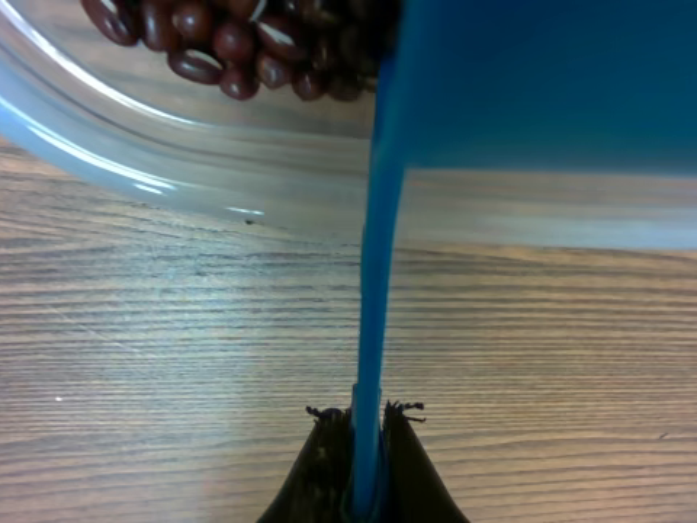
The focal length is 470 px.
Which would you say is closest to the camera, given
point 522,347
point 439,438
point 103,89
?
point 103,89

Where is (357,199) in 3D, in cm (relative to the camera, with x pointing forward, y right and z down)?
(14.0, 0.3, -1.8)

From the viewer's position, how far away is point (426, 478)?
0.06m

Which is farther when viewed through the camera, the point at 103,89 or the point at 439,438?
the point at 439,438

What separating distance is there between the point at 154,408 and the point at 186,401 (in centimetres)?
1.3

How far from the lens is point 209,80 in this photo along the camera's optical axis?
117mm

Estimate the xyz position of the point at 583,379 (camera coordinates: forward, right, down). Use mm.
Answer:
(194, 100, 50)

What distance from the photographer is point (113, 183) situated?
0.437ft

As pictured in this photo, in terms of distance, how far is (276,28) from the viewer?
0.11m

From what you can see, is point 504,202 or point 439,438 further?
point 439,438

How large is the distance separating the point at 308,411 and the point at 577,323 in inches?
4.40

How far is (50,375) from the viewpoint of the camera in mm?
173

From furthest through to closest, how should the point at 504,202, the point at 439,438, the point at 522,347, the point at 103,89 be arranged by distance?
the point at 439,438 → the point at 522,347 → the point at 504,202 → the point at 103,89

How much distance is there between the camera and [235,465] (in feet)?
0.69

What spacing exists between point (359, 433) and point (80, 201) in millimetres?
107

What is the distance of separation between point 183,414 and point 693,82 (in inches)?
8.14

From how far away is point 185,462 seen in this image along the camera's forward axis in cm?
20.6

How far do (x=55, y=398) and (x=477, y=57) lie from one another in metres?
0.18

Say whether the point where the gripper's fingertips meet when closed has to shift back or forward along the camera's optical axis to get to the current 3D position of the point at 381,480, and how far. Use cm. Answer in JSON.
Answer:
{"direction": "back", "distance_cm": 2.3}

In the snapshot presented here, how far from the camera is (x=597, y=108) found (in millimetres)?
130

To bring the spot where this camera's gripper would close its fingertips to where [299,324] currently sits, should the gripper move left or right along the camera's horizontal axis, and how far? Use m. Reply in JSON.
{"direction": "left", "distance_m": 0.022}

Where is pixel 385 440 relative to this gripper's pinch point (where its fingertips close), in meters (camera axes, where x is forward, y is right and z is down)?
(-0.019, 0.000, -0.005)

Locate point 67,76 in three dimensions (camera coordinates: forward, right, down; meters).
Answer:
(0.117, -0.068, -0.045)

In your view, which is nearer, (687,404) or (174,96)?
(174,96)

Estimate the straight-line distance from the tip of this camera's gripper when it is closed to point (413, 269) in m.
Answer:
0.07

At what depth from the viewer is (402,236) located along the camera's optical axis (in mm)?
149

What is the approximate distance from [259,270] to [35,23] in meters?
0.08
